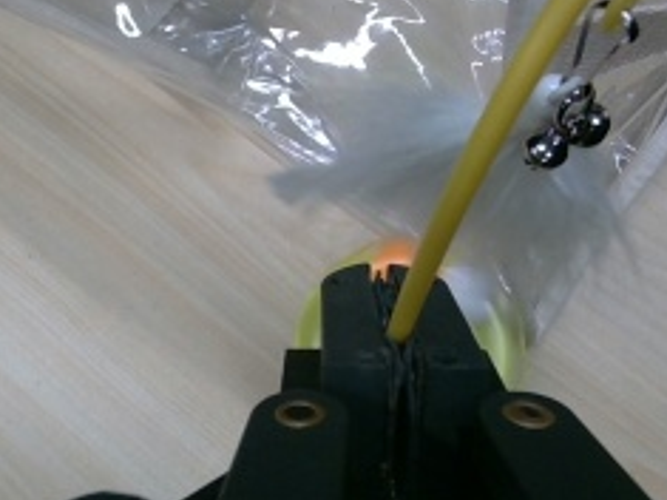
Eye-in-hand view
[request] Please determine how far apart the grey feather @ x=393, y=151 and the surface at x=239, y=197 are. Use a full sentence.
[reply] As the crow flies, the grey feather @ x=393, y=151 to the surface at x=239, y=197 is 7.7 centimeters.
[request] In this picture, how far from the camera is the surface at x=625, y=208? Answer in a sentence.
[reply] The distance between the camera and the surface at x=625, y=208 comes out to 29.1 centimeters.
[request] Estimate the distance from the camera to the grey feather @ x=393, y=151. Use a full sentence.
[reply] The photo places the grey feather @ x=393, y=151 at a depth of 30.0 centimeters.
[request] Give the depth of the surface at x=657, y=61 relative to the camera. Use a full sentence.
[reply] Along the camera's viewing axis, the surface at x=657, y=61 is 30.5 centimeters out.
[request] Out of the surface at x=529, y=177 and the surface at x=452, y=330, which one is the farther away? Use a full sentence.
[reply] Of the surface at x=529, y=177 and the surface at x=452, y=330, the more remote from the camera is the surface at x=529, y=177.
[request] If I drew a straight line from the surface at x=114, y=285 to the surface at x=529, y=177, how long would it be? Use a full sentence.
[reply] The surface at x=114, y=285 and the surface at x=529, y=177 are 20.3 centimeters apart.
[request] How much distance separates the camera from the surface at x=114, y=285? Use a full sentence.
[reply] From where the picture was taken, the surface at x=114, y=285 is about 29.0 centimeters away.
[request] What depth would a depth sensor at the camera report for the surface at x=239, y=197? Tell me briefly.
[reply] The surface at x=239, y=197 sits 29.7 centimeters from the camera.
